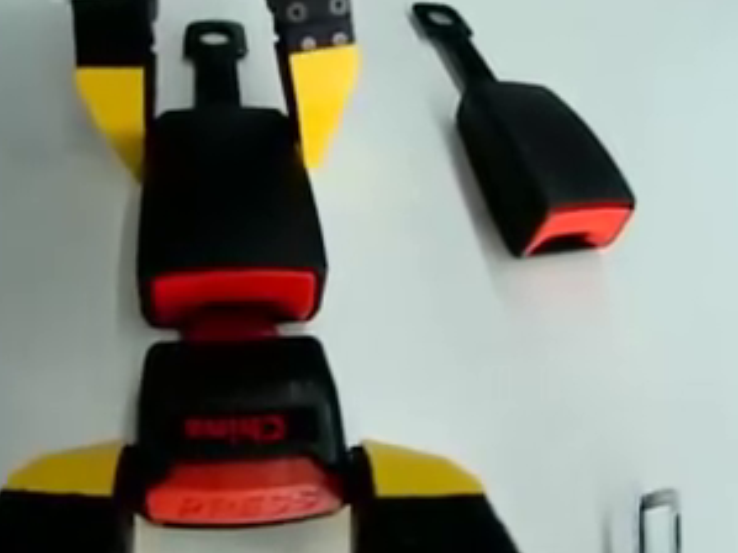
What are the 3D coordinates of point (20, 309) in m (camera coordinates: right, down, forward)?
(-0.105, 0.013, 0.134)

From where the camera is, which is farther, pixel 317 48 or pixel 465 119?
pixel 465 119

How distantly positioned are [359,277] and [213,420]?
7.4cm

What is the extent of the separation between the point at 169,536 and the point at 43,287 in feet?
0.284

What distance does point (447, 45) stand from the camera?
23.7 centimetres

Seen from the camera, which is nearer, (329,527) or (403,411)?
(329,527)

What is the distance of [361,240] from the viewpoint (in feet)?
0.578

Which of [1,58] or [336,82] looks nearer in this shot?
[336,82]

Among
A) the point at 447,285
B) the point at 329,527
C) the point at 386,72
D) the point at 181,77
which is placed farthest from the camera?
the point at 386,72

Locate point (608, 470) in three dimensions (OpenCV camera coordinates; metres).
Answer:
(0.084, 0.065, 0.155)

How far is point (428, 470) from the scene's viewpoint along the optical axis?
101 millimetres

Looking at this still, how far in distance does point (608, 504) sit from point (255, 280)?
0.447 feet

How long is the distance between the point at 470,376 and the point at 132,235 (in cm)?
11.8

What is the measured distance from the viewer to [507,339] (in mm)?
170

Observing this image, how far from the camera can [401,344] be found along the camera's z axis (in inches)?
6.33

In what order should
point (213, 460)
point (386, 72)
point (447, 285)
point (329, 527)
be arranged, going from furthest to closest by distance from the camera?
point (386, 72), point (447, 285), point (329, 527), point (213, 460)

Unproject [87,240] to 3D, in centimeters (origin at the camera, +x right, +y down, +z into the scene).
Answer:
(-9.1, -1.1, 15.2)

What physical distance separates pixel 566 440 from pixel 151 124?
0.168m

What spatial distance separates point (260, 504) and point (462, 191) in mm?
137

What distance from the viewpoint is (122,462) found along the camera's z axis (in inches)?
3.55

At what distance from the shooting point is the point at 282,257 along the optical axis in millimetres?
132

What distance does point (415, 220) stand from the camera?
0.185 meters

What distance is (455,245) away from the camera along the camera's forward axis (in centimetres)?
18.4
